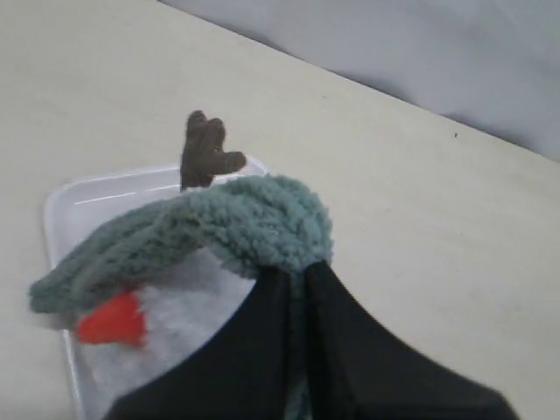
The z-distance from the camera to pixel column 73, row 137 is 37.8 cm.
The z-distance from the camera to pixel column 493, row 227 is 51.2 cm.
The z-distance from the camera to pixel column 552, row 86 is 50.7 cm.
